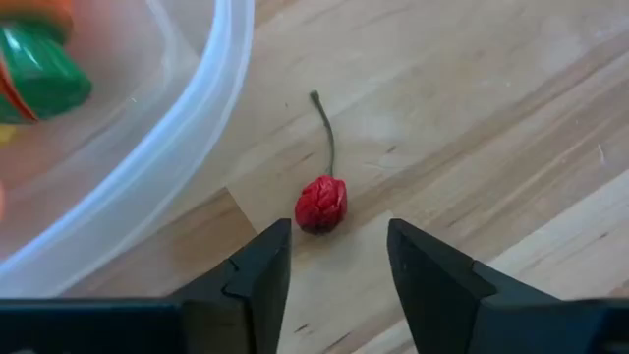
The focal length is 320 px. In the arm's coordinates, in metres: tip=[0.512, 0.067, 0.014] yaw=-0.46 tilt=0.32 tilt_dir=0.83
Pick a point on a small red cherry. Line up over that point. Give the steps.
Small red cherry: at (321, 205)
Where the gripper would land: (339, 227)
Error right in the image ~ -0.008 m
Error up in the image ~ 0.011 m
Image right, in the arm's axes = (cos(yaw), sin(yaw)) = (cos(-0.46), sin(-0.46)) = (0.896, -0.444)
Image up, in the arm's axes = (-sin(yaw), cos(yaw)) = (0.444, 0.896)
Move = error right * image right + error up * image up = -0.008 * (0.896, -0.444) + 0.011 * (0.444, 0.896) = (-0.002, 0.013) m
Goal = tip + move = (0.512, 0.067) + (-0.002, 0.013) = (0.510, 0.080) m
Distance to move = sqrt((-0.002)**2 + 0.013**2) = 0.013 m
Lined up before the move (within 0.02 m)? 0.013 < 0.02, so yes
